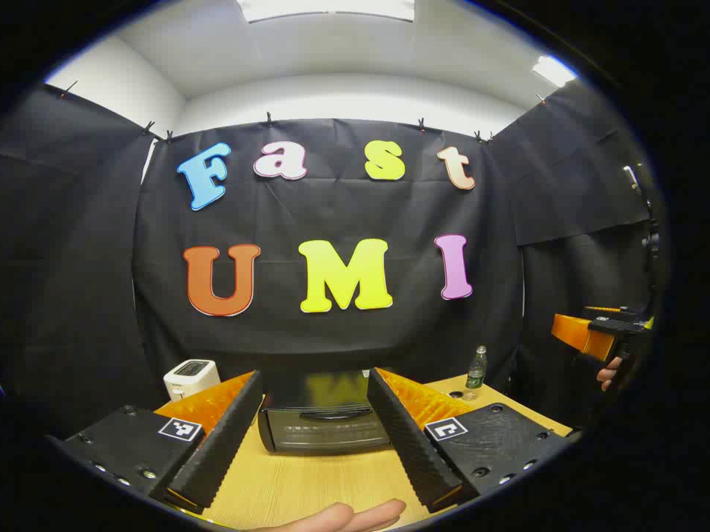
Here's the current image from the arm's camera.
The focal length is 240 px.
> Please tell me the depth of the spot at [260, 205] as seen from the camera.
a) 0.118 meters b) 0.443 meters c) 0.857 meters d) 0.229 meters
c
> Tell which is farther away: the white toaster located at [191, 377] or the plastic bottle located at [475, 367].
a) the plastic bottle b) the white toaster
a
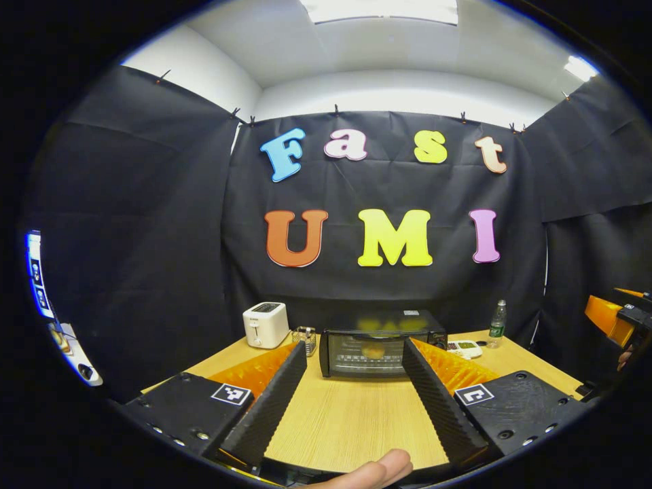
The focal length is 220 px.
> Please tell me the depth of the white toaster located at [266, 324] as seen from the camera.
a) 1.141 meters b) 1.845 meters c) 0.706 meters
c
> Tell which is farther away: the spot at [327, 149] or the black electric oven located at [375, 343].
a) the black electric oven located at [375, 343] b) the spot at [327, 149]
b
